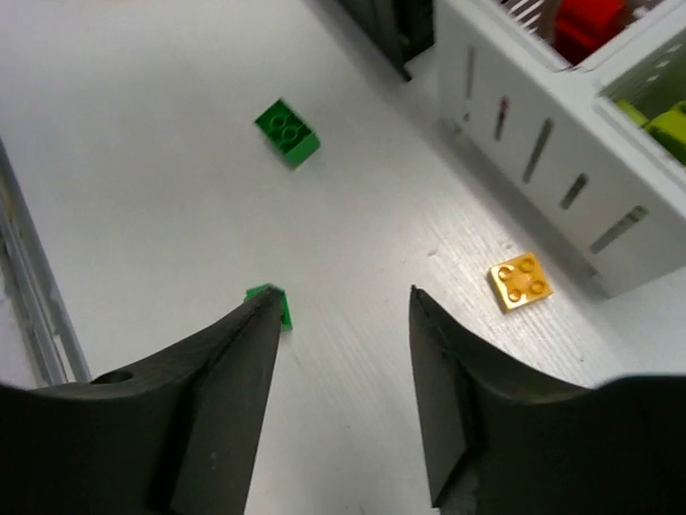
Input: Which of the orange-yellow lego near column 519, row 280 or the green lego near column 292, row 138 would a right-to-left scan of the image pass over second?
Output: The green lego
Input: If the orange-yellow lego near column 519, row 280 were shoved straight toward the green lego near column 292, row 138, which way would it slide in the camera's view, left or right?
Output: Left
